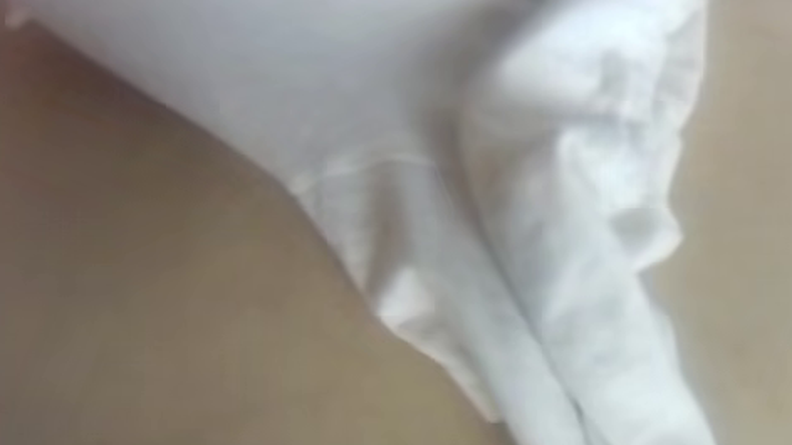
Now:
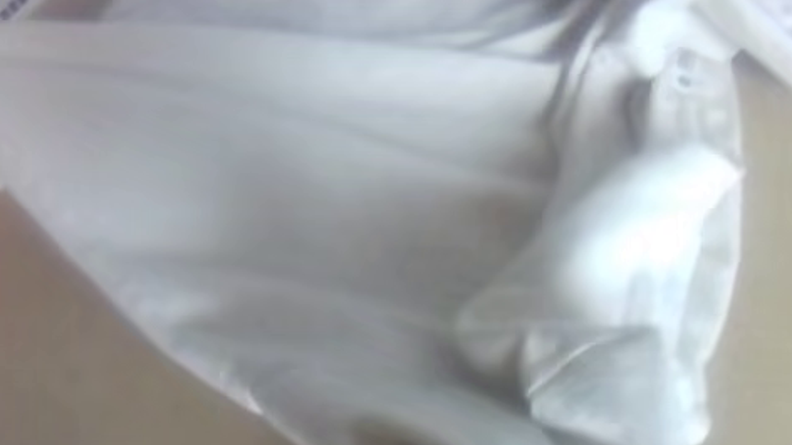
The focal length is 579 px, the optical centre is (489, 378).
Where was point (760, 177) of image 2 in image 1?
[722, 25]
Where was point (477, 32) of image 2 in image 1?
out of view
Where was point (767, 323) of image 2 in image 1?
[724, 121]
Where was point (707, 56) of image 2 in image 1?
out of view
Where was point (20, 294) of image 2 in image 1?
[32, 100]
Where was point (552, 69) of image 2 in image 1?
out of view
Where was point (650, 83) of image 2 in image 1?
out of view
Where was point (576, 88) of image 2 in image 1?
out of view
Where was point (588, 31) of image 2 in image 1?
out of view
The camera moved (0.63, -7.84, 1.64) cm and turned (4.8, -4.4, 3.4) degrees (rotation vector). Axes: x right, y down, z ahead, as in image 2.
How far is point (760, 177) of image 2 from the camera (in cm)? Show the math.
Same point in image 1: (722, 25)
Lens distortion: too large to triangulate
Estimated depth: about 22.6 cm
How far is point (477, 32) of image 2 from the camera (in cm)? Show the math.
Same point in image 1: out of view, so can't triangulate
Estimated depth: about 24.6 cm
